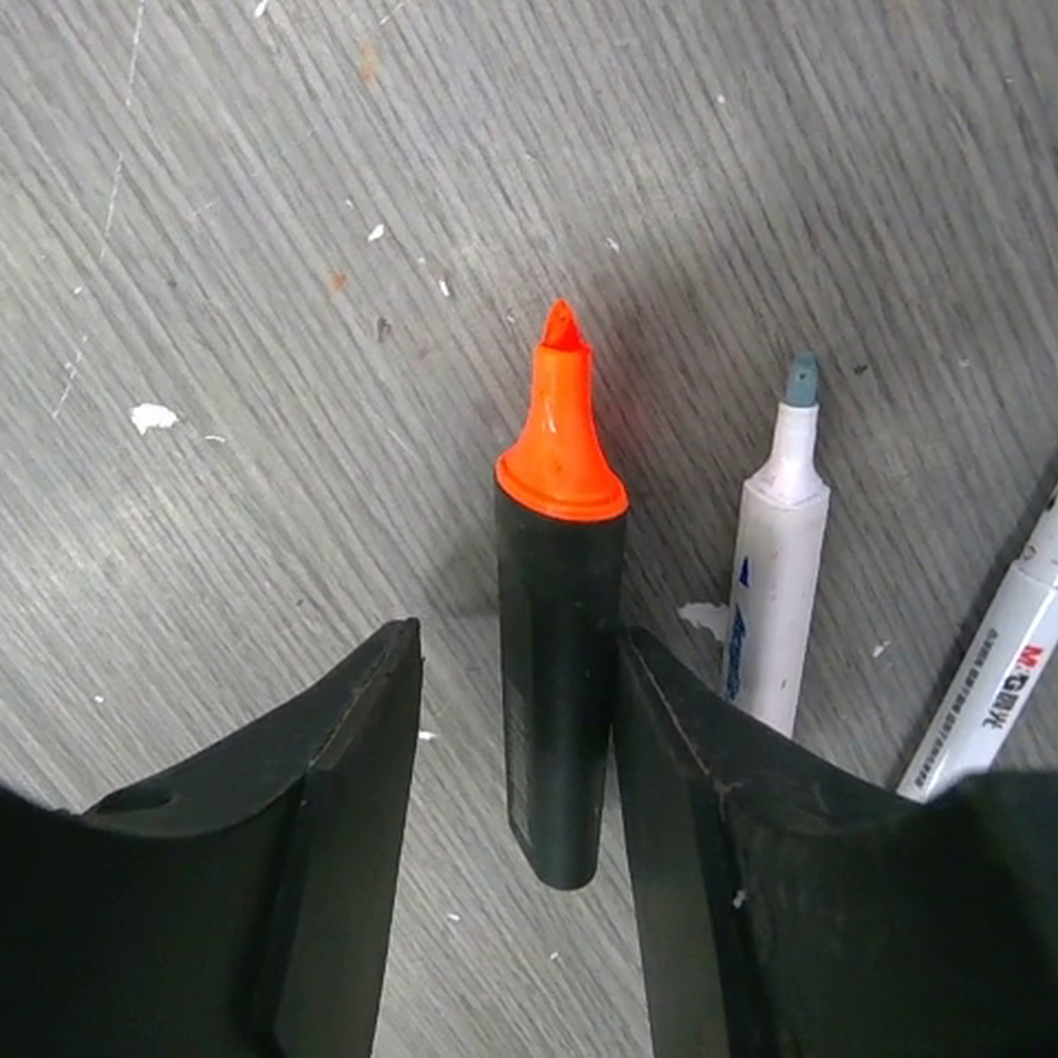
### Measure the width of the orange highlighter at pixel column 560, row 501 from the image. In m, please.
roughly 0.018 metres

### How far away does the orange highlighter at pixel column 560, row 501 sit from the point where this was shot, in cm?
roughly 12.0 centimetres

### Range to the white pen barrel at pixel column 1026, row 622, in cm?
roughly 12.4 centimetres

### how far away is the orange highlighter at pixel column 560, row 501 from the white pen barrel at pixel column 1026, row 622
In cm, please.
roughly 7.0 centimetres

